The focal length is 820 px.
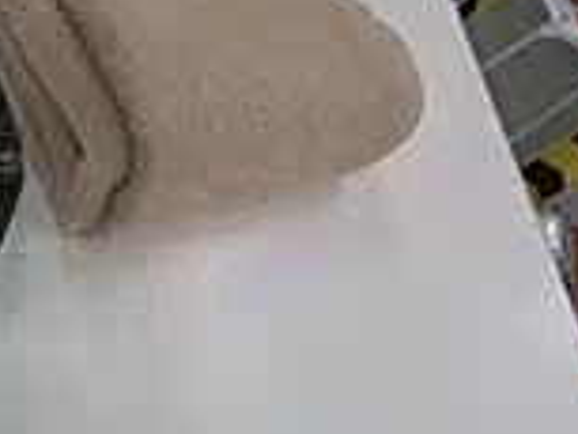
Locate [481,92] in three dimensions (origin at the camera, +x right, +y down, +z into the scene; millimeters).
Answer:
(130, -85, 549)

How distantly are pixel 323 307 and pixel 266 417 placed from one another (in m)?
0.06

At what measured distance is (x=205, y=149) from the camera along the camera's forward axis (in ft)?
1.00

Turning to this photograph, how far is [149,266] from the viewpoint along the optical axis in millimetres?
305

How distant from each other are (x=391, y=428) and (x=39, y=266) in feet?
0.53

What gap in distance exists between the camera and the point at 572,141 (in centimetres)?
220.5

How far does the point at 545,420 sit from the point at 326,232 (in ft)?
0.51

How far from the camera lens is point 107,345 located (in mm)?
278

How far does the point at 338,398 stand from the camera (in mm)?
336

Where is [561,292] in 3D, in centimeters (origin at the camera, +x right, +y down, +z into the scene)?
(16.2, 4.4, 49.2)

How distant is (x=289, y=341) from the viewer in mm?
333

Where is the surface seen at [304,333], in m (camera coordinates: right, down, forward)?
(0.006, 0.047, 0.340)

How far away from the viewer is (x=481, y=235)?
18.30 inches

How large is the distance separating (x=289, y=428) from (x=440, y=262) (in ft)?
0.49

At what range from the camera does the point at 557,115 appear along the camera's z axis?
223.2cm

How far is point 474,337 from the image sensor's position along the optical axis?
416 mm
